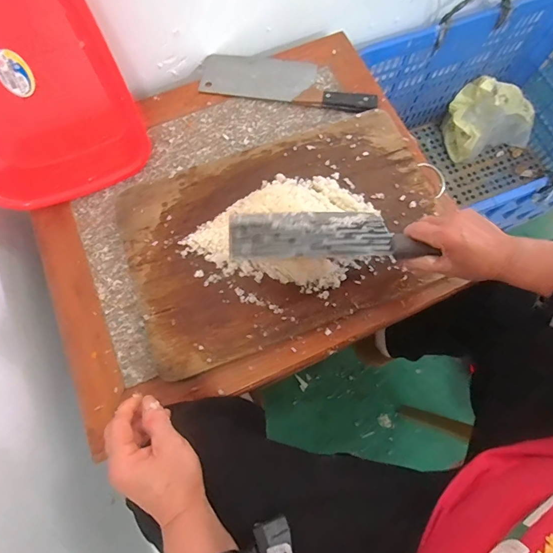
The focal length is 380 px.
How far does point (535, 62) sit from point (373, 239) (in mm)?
982

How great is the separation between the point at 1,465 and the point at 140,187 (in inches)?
14.63

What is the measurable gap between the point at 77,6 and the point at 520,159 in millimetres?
1176

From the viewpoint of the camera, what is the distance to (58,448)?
1.705 ft

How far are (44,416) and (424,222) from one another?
540 mm

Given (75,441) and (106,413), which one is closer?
(106,413)

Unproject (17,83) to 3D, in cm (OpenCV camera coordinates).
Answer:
(-35.0, -26.2, 51.1)

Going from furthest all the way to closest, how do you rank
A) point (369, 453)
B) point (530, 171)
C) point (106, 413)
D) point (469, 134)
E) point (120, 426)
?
point (530, 171) → point (469, 134) → point (369, 453) → point (106, 413) → point (120, 426)

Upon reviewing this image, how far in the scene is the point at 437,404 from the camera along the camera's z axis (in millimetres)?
889

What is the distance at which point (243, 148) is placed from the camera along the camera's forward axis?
0.61 meters

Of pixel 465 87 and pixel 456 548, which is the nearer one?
pixel 456 548

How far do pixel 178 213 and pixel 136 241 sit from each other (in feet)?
0.23

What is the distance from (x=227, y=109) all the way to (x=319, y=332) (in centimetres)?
40.0

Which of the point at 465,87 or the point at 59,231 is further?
the point at 465,87

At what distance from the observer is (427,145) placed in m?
1.12

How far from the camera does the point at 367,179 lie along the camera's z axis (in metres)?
0.55

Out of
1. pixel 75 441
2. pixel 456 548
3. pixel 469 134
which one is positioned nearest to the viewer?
pixel 456 548

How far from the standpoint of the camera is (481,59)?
95.4 cm

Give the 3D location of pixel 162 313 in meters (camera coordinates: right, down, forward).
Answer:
(-0.149, 0.048, 0.501)

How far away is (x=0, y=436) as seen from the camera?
44.3 centimetres

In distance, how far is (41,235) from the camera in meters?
0.57

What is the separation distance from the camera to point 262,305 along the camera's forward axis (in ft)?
1.63

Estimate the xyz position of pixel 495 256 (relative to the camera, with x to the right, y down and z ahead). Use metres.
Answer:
(0.219, -0.021, 0.371)
